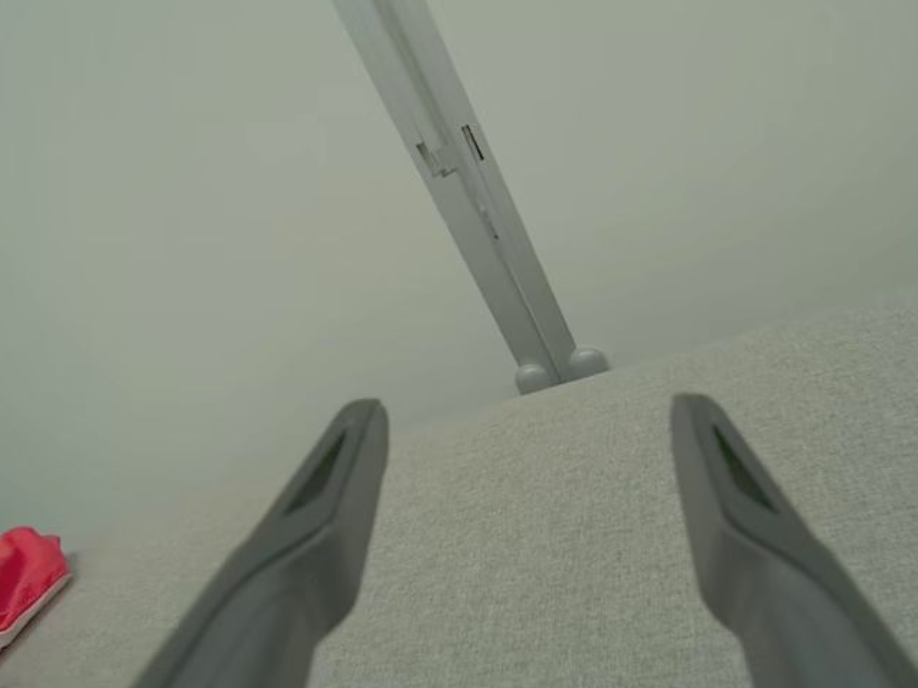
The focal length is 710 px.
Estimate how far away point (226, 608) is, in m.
0.075
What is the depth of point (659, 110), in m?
0.638
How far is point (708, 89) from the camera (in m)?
0.621
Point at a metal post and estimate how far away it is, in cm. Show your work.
Position in the image: (431, 147)
Edges: (397, 124), (464, 91)
Size in the image = √((464 − 397)² + (124 − 91)²) = 75 px
Real size ≈ 7.3 cm
Depth = focal length × real size ÷ size in the image = 710 × 7.3 ÷ 75 = 69.1 cm
